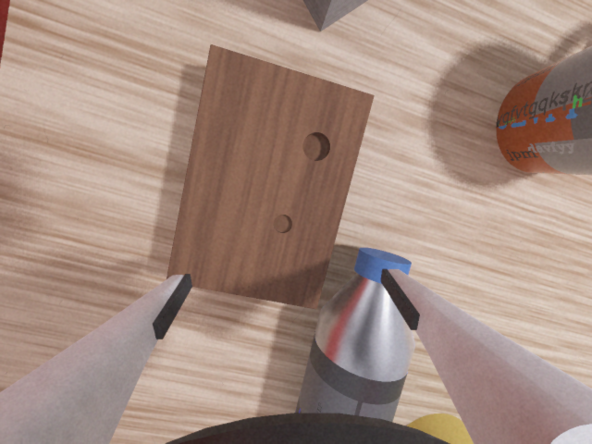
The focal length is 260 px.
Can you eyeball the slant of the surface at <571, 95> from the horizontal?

approx. 86°

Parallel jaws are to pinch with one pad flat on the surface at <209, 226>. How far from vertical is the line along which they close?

approx. 0°

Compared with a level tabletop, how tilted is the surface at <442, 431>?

approx. 83°

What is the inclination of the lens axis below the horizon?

approx. 79°

